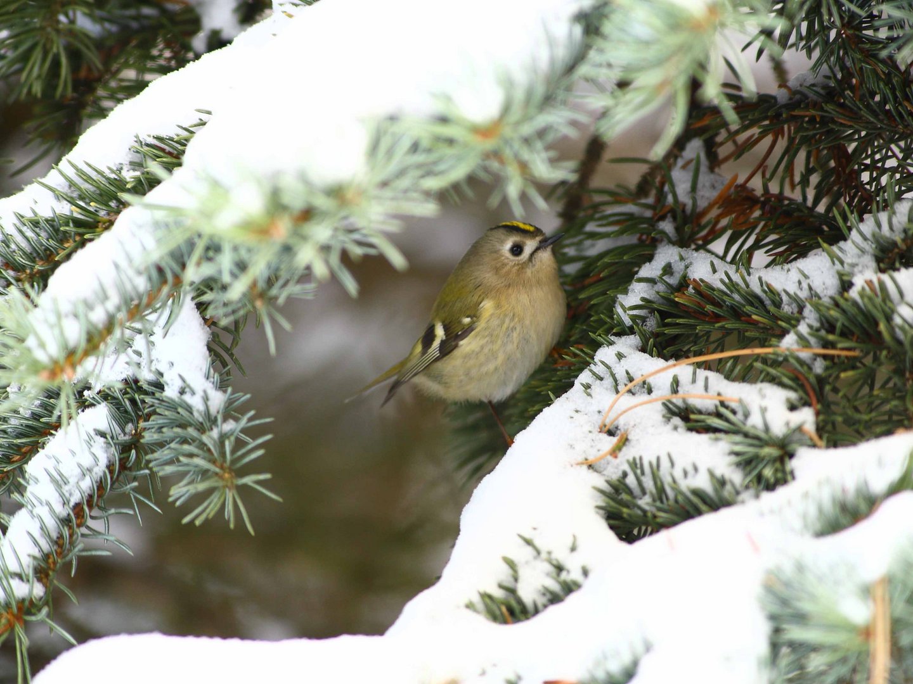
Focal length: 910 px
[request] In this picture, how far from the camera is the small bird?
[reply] 28.7 centimeters
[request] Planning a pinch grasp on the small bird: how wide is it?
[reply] 3.8 centimeters
